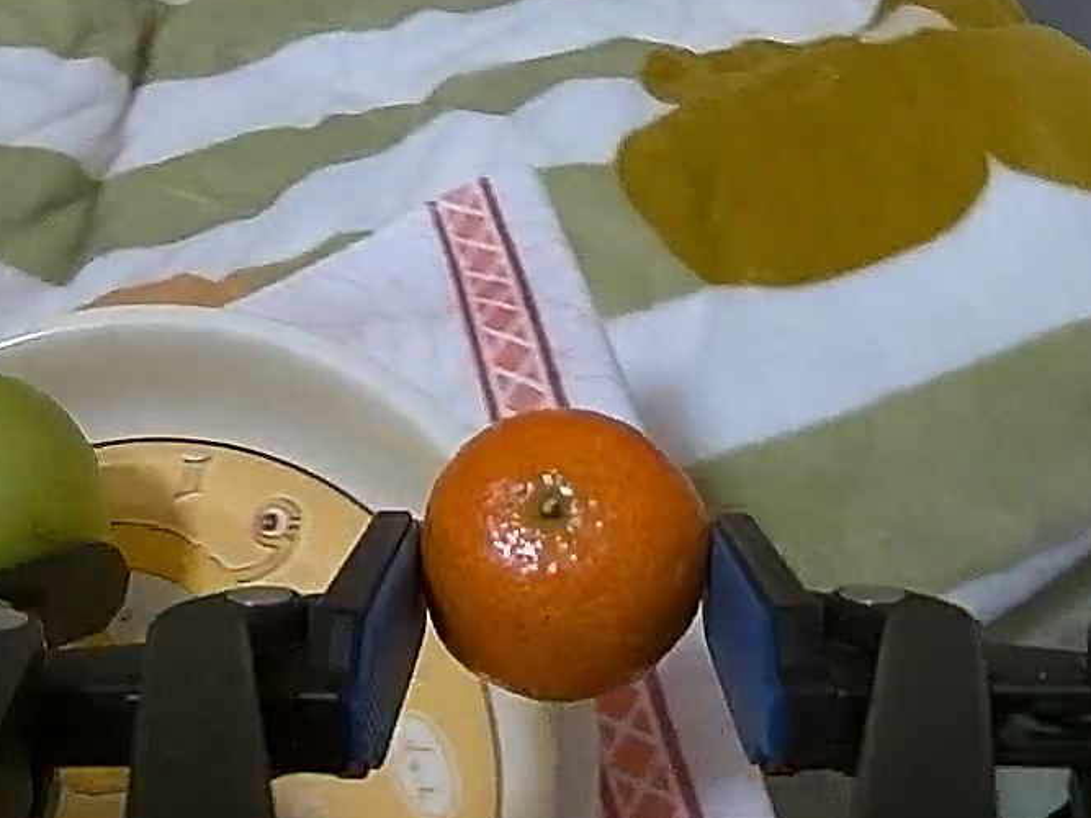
Q1. Verify: width of the orange tangerine located at (565, 576) > 0.06 m? Yes or no?
A1. No

Q2. From where this photo was taken, how far away is the orange tangerine located at (565, 576)? (Unit: m)
A2. 0.127

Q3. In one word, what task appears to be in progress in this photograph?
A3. Grasping

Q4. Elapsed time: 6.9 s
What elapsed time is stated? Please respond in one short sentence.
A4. The stated elapsed time is 6.9 seconds.

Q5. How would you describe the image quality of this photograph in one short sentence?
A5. The image is somewhat soft and grainy, although the main shapes remain clear.

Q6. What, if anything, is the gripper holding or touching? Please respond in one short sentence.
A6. The gripper is holding an orange citrus fruit between its two fingers.

